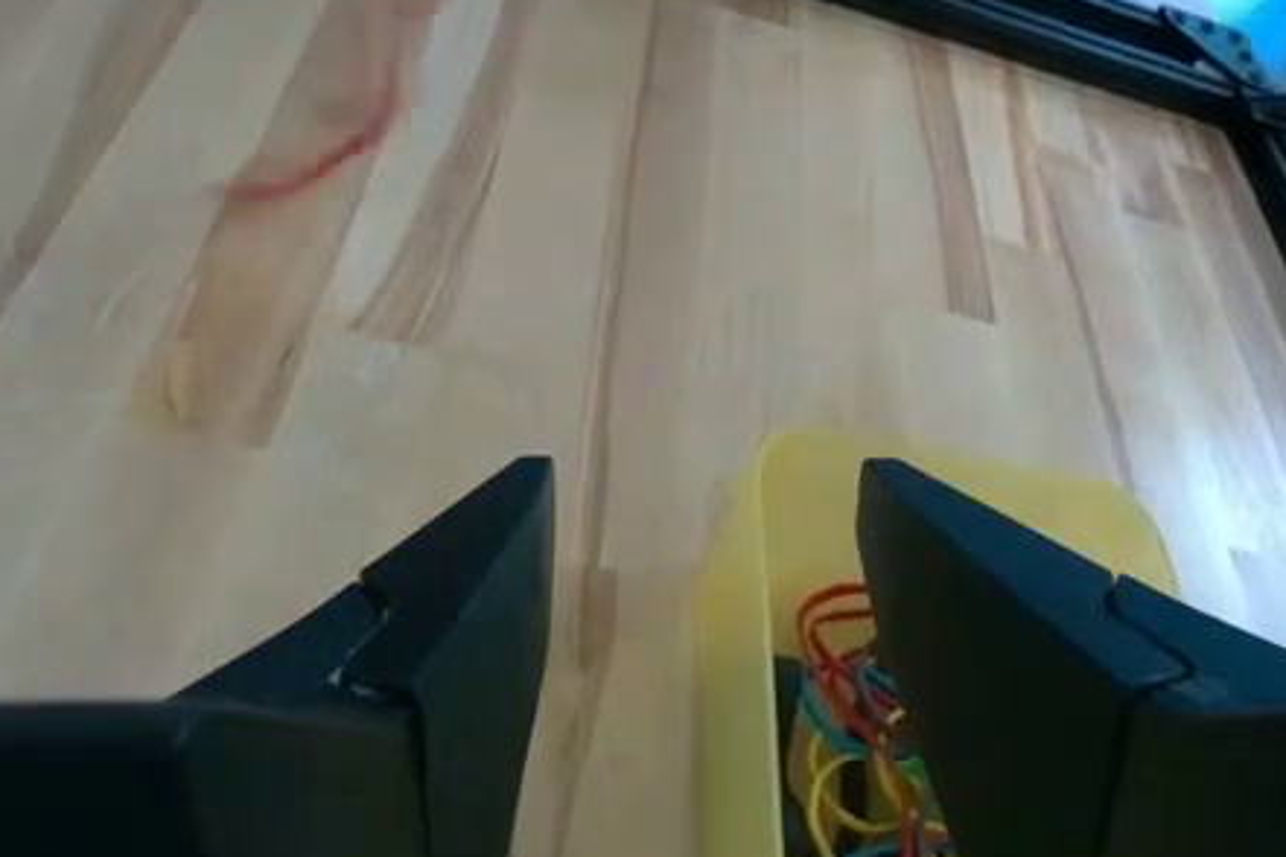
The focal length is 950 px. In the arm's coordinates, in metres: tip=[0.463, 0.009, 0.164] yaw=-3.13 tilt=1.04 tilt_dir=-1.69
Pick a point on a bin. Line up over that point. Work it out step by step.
Bin: at (815, 514)
Where the gripper would land: (526, 829)
Offset right in the image ≈ 0.074 m
Offset up in the image ≈ 0.081 m
Image right, in the arm's axes = (cos(yaw), sin(yaw)) = (cos(-3.13), sin(-3.13)) = (-1.000, -0.012)
Image up, in the arm's axes = (-sin(yaw), cos(yaw)) = (0.012, -1.000)
Move = offset right × image right + offset up × image up = 0.074 × (-1.000, -0.012) + 0.081 × (0.012, -1.000) = (-0.073, -0.082) m
New position = tip + move = (0.463, 0.009) + (-0.073, -0.082) = (0.390, -0.073) m
Distance to move = √((-0.073)² + (-0.082)²) = 0.110 m
Already lined up (within 0.02 m)? 0.110 ≥ 0.02, so no
